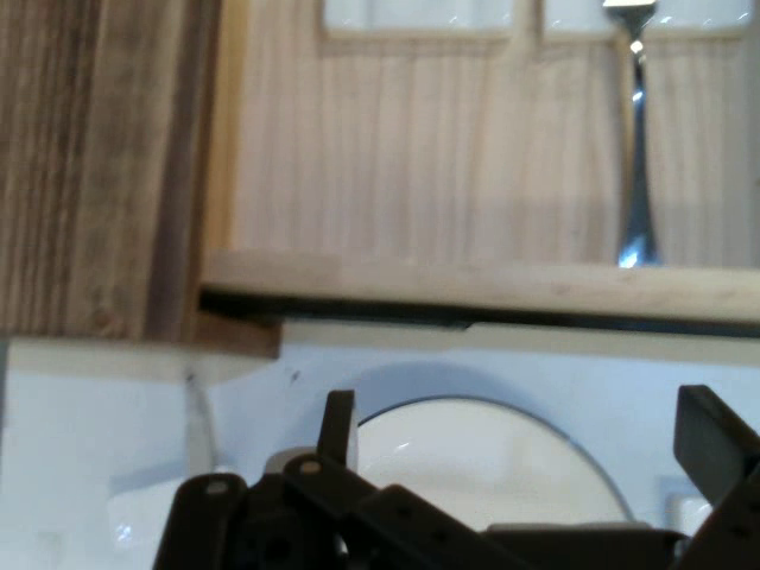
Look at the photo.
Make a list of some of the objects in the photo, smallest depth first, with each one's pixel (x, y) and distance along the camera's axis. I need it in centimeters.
1. silver fork: [639, 247]; 37.1 cm
2. white plate: [482, 463]; 38.5 cm
3. wooden drawer: [461, 173]; 39.5 cm

